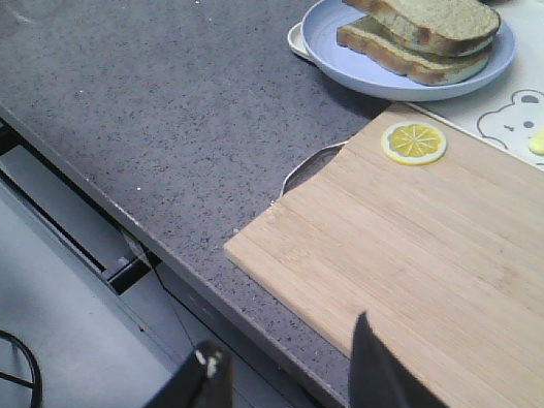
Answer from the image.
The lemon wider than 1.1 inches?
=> Yes.
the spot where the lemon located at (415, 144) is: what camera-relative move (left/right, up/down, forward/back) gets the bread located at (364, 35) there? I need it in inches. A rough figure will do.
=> right 1, down 5 and back 3
